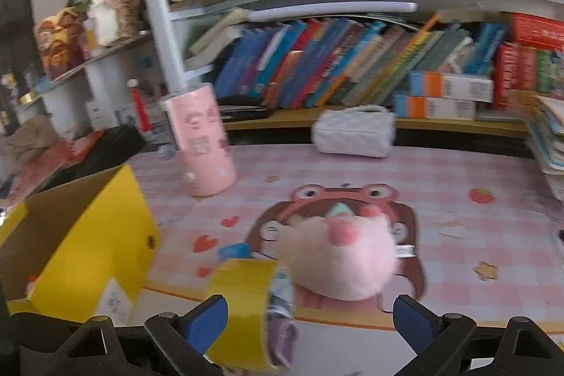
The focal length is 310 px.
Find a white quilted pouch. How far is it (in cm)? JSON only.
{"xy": [364, 131], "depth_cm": 44.6}
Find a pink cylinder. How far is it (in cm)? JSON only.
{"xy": [203, 157], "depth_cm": 42.2}
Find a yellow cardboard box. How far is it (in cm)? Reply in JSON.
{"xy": [86, 235], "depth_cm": 23.5}
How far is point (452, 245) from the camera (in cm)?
30.3
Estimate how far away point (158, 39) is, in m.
0.501
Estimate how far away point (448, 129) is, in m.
0.477
